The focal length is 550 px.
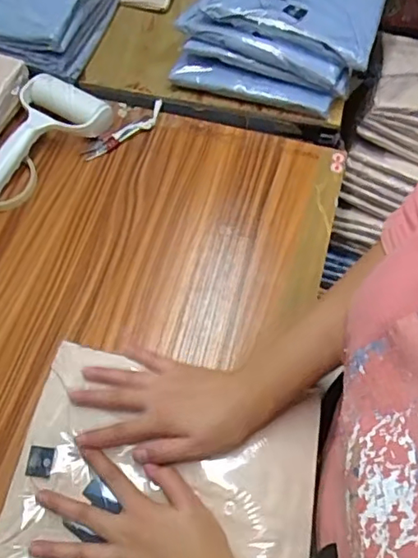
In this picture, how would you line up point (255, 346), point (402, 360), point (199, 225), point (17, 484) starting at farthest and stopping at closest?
1. point (199, 225)
2. point (255, 346)
3. point (17, 484)
4. point (402, 360)

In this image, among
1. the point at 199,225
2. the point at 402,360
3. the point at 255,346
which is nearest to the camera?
the point at 402,360

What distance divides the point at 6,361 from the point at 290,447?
290 mm

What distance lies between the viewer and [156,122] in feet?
2.318

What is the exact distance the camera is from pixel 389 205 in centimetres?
82.3

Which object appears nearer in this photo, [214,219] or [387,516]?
[387,516]

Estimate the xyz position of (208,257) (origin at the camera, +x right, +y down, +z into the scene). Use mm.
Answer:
(-2, -24, 616)

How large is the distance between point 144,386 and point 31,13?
1.661ft

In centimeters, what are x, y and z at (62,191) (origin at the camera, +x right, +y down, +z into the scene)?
(-18.0, -10.8, 65.9)

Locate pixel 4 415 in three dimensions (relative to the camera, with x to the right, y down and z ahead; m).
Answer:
(-0.197, 0.131, 0.522)

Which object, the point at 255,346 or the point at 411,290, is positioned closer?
the point at 411,290

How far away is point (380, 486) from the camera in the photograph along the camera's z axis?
0.256 m

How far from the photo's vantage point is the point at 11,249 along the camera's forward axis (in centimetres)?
61.7

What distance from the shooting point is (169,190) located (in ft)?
2.162

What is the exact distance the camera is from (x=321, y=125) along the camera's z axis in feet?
2.312

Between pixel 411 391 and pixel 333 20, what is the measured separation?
559mm

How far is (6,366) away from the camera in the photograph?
0.545m

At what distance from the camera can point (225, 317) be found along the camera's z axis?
577 mm

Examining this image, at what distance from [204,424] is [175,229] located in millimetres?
252

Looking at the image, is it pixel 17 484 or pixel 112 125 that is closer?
pixel 17 484

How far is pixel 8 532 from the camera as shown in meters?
0.450

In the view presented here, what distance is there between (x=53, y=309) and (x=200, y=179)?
23.7cm

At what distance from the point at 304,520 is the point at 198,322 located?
0.694 feet
